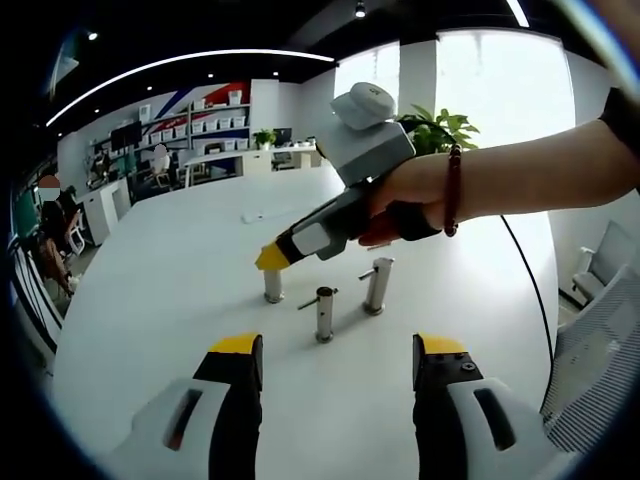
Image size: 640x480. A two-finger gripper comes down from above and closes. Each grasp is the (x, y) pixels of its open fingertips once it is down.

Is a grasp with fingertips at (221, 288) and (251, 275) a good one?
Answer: No

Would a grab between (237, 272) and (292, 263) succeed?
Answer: Yes

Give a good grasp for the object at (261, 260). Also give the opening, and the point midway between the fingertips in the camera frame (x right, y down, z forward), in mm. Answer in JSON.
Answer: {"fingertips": [[246, 271], [283, 265]], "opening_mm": 40, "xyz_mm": [-73, 26, 218]}

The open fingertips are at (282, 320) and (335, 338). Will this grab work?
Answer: No

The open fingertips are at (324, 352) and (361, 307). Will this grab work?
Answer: No

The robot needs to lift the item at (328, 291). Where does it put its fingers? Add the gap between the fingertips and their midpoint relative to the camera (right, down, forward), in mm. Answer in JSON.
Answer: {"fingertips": [[302, 337], [343, 299]], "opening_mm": 61, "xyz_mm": [-7, 66, 184]}

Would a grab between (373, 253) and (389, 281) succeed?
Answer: No

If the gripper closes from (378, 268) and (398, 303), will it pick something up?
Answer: Yes

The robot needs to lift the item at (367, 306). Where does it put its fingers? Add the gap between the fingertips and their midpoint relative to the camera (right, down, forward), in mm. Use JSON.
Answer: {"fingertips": [[366, 269], [387, 305]], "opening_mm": 61, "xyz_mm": [46, 45, 220]}

